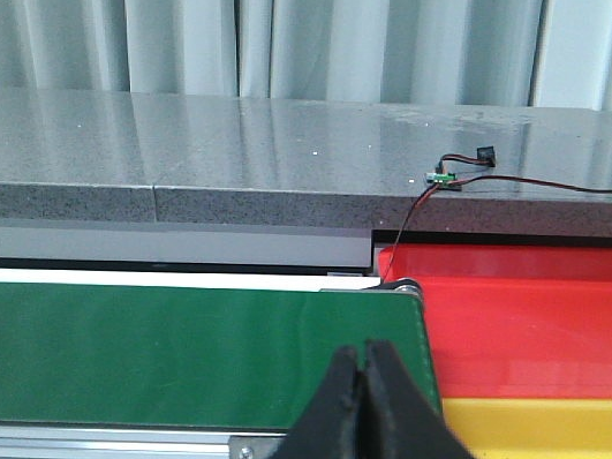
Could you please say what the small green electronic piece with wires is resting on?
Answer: It is resting on the grey, speckled ledge at the back.
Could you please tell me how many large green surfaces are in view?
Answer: Just one
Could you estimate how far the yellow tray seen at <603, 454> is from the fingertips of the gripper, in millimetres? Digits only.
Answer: 316
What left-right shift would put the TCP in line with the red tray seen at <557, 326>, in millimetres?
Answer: right: 175
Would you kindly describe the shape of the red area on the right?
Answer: The red area is roughly rectangular.
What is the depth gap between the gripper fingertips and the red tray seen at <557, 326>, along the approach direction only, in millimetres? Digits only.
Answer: 361
